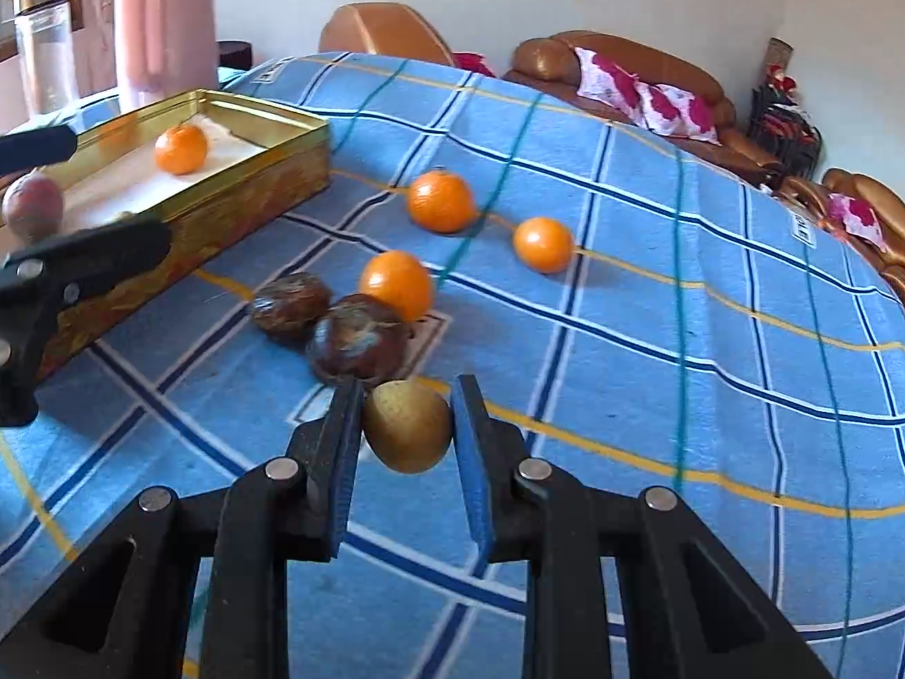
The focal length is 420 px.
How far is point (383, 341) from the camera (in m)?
0.17
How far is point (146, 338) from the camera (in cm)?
19.0
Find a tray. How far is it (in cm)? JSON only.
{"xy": [219, 203], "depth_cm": 23.3}
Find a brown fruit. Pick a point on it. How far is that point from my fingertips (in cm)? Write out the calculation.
Where the fingertips would meet: at (406, 394), depth ≈ 12.9 cm
Brown fruit: at (361, 337), depth ≈ 17.5 cm
Ahead = object depth - fingertip depth = 17.5 - 12.9 = 4.6 cm
Right of the fingertips ≈ -1.8 cm
Down from the fingertips ≈ -1.2 cm
Distance = √(ahead² + right² + down²) = √(4.6² + (-1.8)² + (-1.2)²) = 5.1 cm
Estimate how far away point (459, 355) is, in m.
0.20
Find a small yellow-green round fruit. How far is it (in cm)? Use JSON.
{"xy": [407, 421], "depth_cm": 10.7}
